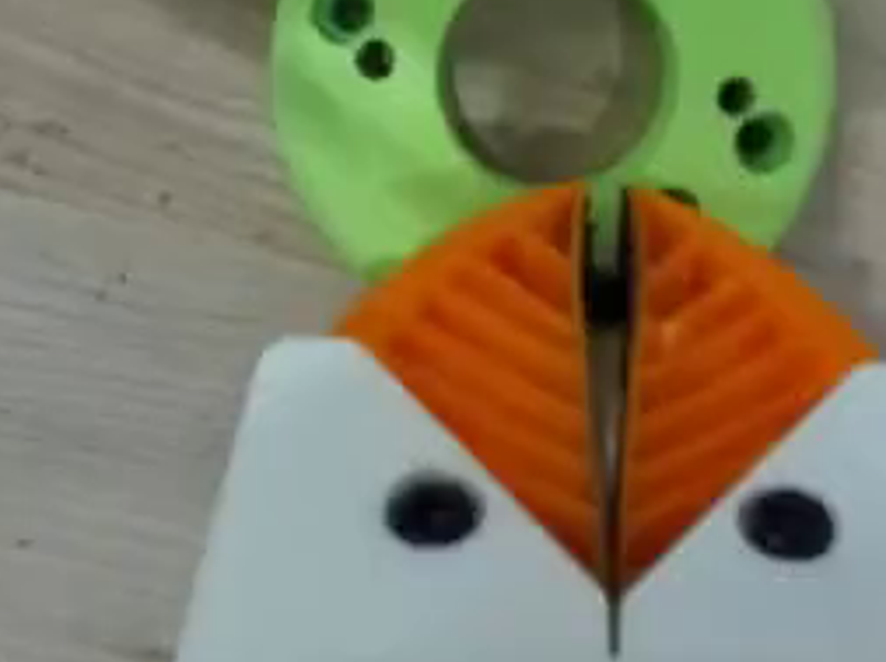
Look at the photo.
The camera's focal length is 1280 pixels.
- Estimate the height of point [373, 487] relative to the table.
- 10.8 cm.
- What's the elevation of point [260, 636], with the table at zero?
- 12.6 cm.
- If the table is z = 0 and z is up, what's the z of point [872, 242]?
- 0.0 cm.
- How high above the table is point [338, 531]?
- 11.3 cm.
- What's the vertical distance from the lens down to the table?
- 21.9 cm.
